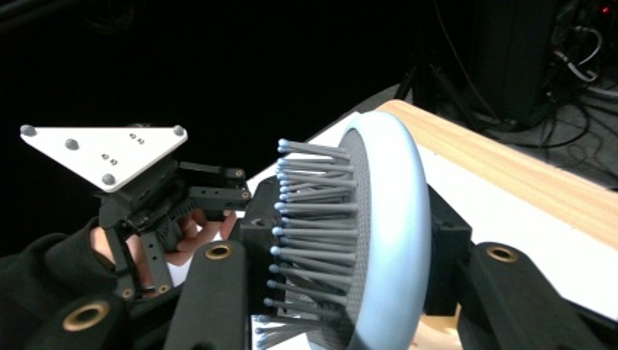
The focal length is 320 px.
- Estimate the camera's range to pixel (25, 304). (Unit: m) Round it.
- 0.28 m from the camera.
- How far away from the viewer does pixel (178, 257) sit in m? Round it.
- I'd say 0.25 m.
- How far from the camera would you say pixel (354, 194) is in m? Round it.
- I'd estimate 0.09 m.
- Distance, pixel (34, 231) to pixel (494, 91) in m? Round it.
- Close to 1.75 m.
- I'm checking: pixel (426, 50) further than 2.3 m from the camera? (yes/no)
- No
- How far are pixel (25, 304) and pixel (178, 257) from each other in m? Round it.
- Just about 0.16 m.
- So how far away from us is pixel (494, 91) in this picture in m? Round it.
- I'd estimate 1.33 m.
- Distance of pixel (354, 194) relative to pixel (426, 50) in m? Round it.
- 1.47 m
